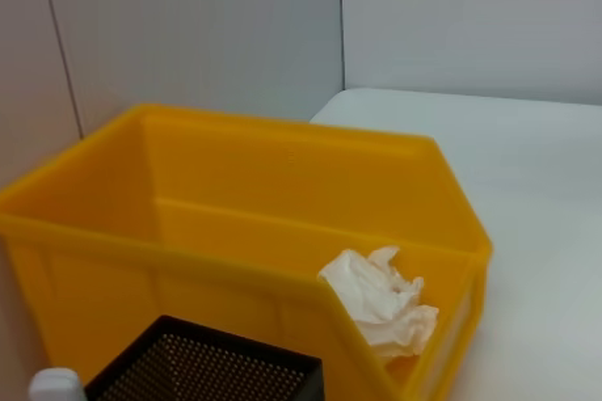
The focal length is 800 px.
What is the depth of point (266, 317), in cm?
33.3
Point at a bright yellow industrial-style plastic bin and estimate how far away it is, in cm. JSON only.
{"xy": [201, 216], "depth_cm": 48.9}
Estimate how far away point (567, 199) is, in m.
0.585
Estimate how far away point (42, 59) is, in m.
0.406
